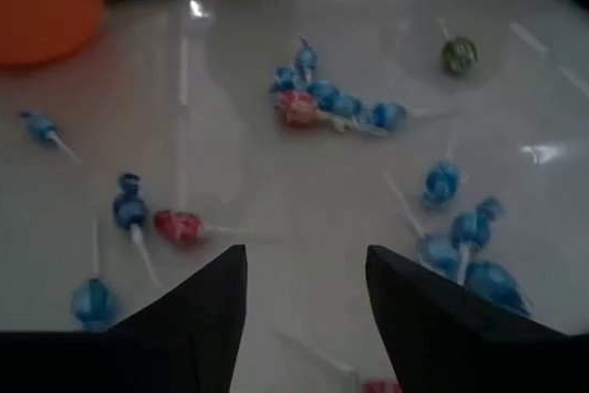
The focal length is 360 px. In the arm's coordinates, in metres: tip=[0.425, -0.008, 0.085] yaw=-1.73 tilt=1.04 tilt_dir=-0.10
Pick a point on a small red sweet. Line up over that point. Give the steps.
Small red sweet: at (297, 107)
Spot straight below the gripper: (314, 347)
Error right in the picture ≈ -0.002 m
Error up in the picture ≈ 0.166 m
Picture right, in the arm's axes = (cos(yaw), sin(yaw)) = (cos(-1.73), sin(-1.73)) = (-0.159, -0.987)
Picture up, in the arm's axes = (-sin(yaw), cos(yaw)) = (0.987, -0.159)
Move = error right × picture right + error up × picture up = -0.002 × (-0.159, -0.987) + 0.166 × (0.987, -0.159) = (0.164, -0.024) m
New position = tip + move = (0.425, -0.008) + (0.164, -0.024) = (0.589, -0.032) m
Length of the move = √(0.164² + (-0.024)²) = 0.166 m
Lined up to begin with (within 0.02 m)? 0.166 ≥ 0.02, so no
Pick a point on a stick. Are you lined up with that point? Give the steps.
Stick: at (410, 217)
Spot straight below the gripper: (314, 347)
Error right in the picture ≈ 0.065 m
Error up in the picture ≈ 0.076 m
Picture right, in the arm's axes = (cos(yaw), sin(yaw)) = (cos(-1.73), sin(-1.73)) = (-0.159, -0.987)
Picture up, in the arm's axes = (-sin(yaw), cos(yaw)) = (0.987, -0.159)
Move = error right × picture right + error up × picture up = 0.065 × (-0.159, -0.987) + 0.076 × (0.987, -0.159) = (0.065, -0.076) m
New position = tip + move = (0.425, -0.008) + (0.065, -0.076) = (0.490, -0.084) m
Length of the move = √(0.065² + (-0.076)²) = 0.100 m
Lined up (within 0.02 m)? 0.100 ≥ 0.02, so no
